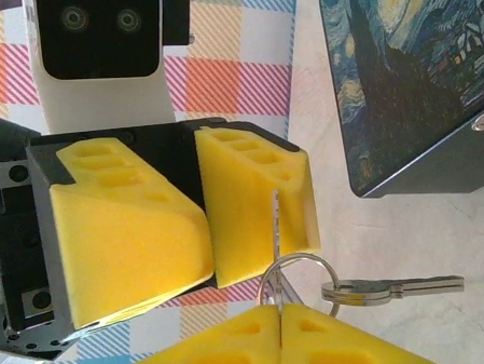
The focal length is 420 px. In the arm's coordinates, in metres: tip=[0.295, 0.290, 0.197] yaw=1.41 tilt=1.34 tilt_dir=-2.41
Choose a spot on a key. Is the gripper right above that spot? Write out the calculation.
Key: pixel (276, 226)
Where the gripper would land: right of the image
Offset right in the image ≈ -0.009 m
Offset up in the image ≈ 0.023 m
Image right, in the arm's axes = (cos(yaw), sin(yaw)) = (cos(1.41), sin(1.41)) = (0.160, 0.987)
Image up, in the arm's axes = (-sin(yaw), cos(yaw)) = (-0.987, 0.160)
Move = offset right · image right + offset up · image up = -0.009 · (0.160, 0.987) + 0.023 · (-0.987, 0.160) = (-0.024, -0.005) m
Target = tip + move = (0.295, 0.290) + (-0.024, -0.005) = (0.271, 0.285) m
Distance to move = √((-0.024)² + (-0.005)²) = 0.025 m
Lined up (within 0.02 m)? 0.025 ≥ 0.02, so no
